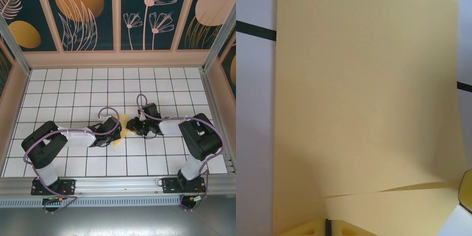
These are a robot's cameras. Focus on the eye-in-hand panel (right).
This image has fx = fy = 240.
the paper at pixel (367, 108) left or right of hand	right
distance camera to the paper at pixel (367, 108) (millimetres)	105
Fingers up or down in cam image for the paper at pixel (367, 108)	up
